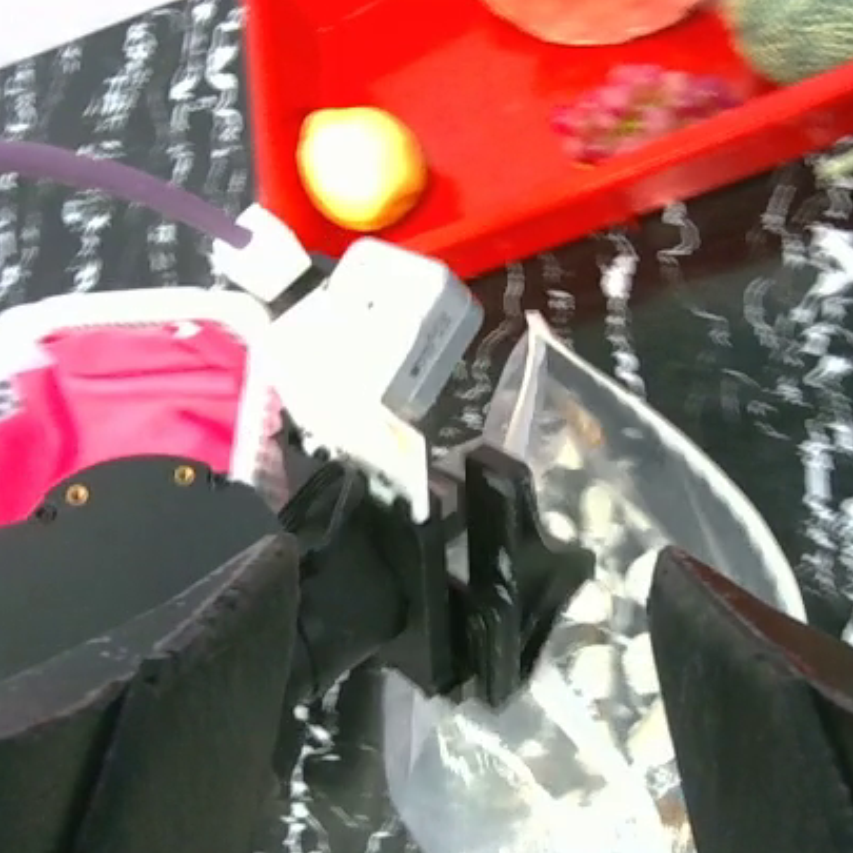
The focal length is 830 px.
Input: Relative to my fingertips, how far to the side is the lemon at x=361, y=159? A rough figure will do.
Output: left: 7 centimeters
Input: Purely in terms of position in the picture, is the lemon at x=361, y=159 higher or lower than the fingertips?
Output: higher
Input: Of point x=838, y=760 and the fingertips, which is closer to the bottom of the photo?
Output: point x=838, y=760
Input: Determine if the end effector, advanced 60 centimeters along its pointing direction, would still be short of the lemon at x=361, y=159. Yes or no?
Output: no
